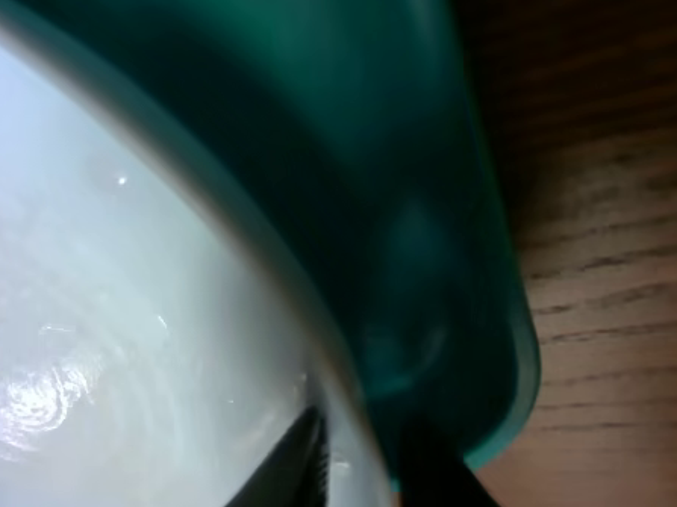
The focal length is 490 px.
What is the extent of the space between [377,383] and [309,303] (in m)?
0.021

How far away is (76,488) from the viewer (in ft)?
0.452

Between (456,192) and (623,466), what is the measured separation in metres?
0.088

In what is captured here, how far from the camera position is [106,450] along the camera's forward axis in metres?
0.127

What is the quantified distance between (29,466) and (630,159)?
0.162 metres

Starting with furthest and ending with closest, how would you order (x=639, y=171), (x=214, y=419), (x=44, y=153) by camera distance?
1. (x=214, y=419)
2. (x=44, y=153)
3. (x=639, y=171)

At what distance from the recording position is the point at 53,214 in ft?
0.310

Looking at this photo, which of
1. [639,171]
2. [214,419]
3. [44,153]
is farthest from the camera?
[214,419]

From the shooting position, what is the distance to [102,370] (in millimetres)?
113

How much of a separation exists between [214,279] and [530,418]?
2.99 inches

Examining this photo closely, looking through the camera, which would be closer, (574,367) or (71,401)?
(574,367)

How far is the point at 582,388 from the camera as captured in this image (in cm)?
9.9

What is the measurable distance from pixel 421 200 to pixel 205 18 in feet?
0.133

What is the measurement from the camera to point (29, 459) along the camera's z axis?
0.137 metres

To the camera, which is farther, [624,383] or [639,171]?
[624,383]

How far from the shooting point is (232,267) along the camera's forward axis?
90mm

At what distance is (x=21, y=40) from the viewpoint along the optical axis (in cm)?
7.8

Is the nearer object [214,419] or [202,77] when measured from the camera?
[202,77]

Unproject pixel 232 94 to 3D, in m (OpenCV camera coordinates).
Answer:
(-0.016, -0.024, 0.075)

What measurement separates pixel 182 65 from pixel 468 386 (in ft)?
0.249

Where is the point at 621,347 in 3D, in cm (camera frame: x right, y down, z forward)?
(5.4, 1.8, 9.0)

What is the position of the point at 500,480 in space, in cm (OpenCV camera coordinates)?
(4.3, 6.0, 12.8)

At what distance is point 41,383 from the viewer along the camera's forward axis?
0.398 feet
